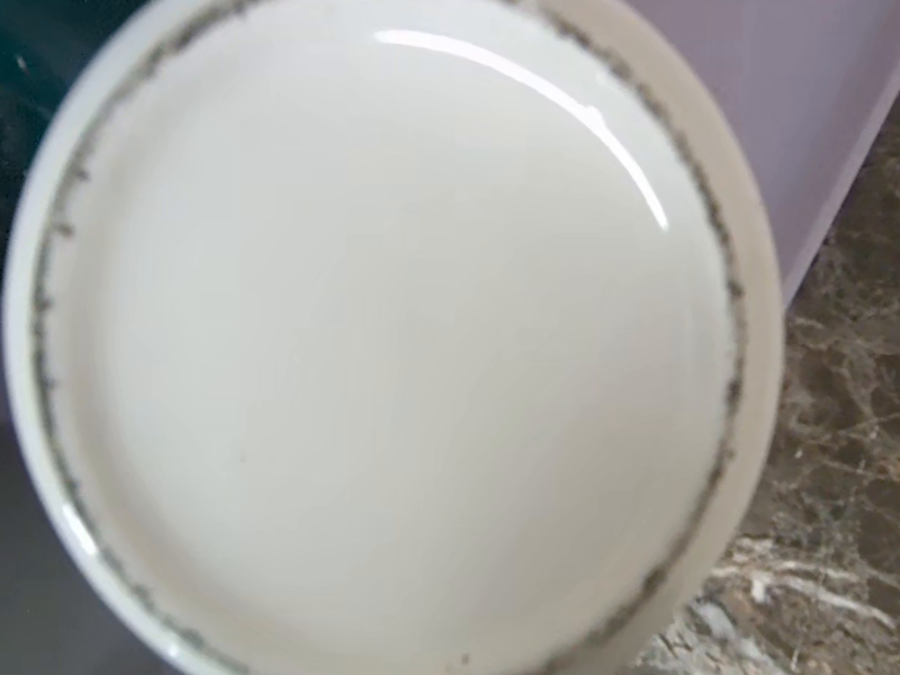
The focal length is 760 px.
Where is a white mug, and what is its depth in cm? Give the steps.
Location: (396, 309)
Edge pixels: (44, 143), (741, 516)
Size in the image = sqrt((741 - 44)^2 + (516 - 143)^2) = 791 px
Physical size ≈ 7.7 cm
Depth = focal length * physical size / size in the image = 760 * 7.7 / 791 = 7.4 cm
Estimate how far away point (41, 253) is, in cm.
7.2
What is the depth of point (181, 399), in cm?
7.4
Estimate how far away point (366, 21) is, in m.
0.071
